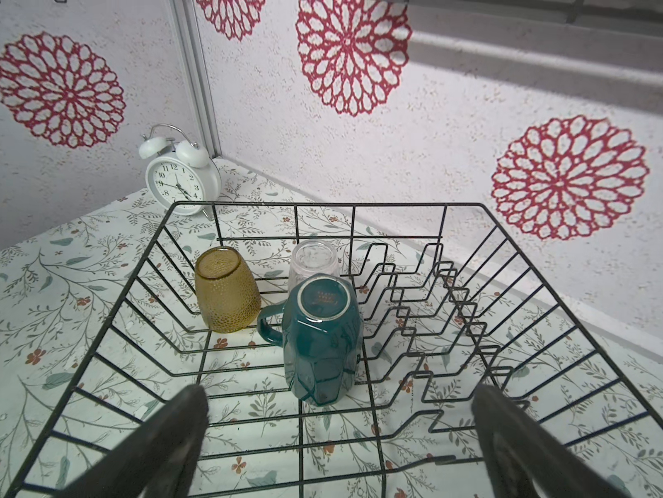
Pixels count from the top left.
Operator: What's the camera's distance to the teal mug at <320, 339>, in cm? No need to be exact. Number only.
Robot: 24
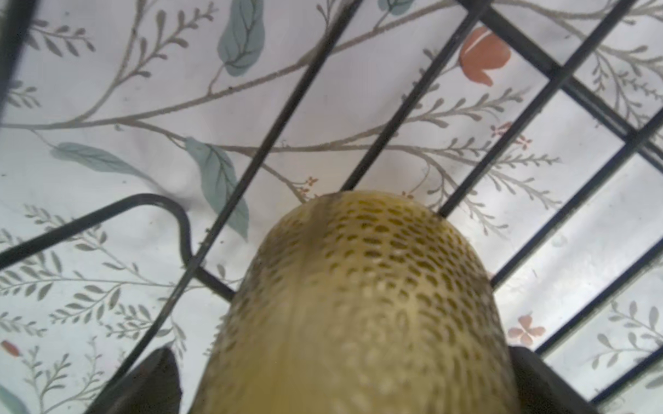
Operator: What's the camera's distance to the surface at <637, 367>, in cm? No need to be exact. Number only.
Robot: 13
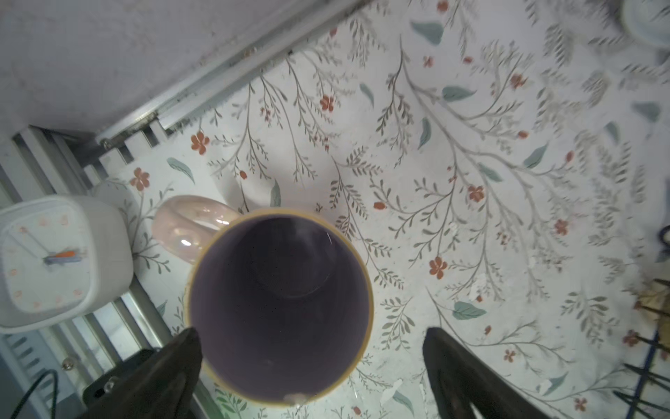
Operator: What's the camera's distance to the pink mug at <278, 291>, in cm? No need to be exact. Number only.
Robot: 22
